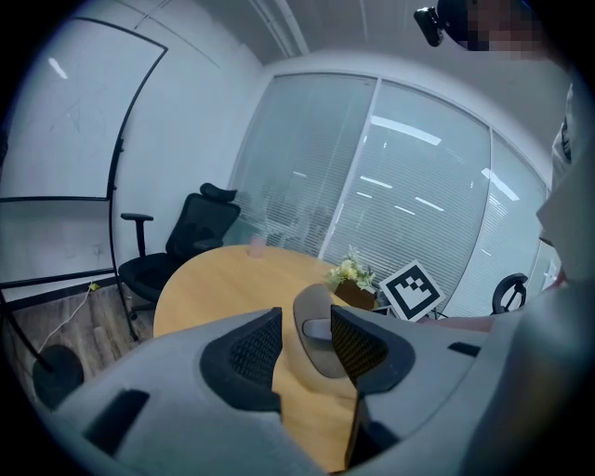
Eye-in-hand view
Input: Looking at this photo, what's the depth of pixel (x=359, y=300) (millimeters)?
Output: 500
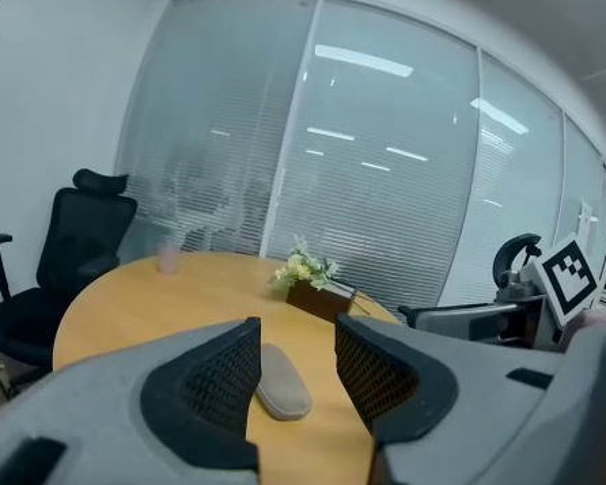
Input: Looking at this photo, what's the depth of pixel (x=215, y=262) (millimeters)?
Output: 808
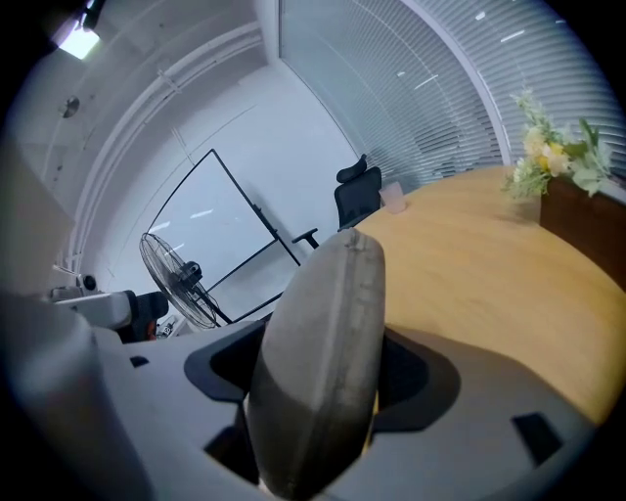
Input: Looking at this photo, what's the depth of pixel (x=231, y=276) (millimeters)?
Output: 1473
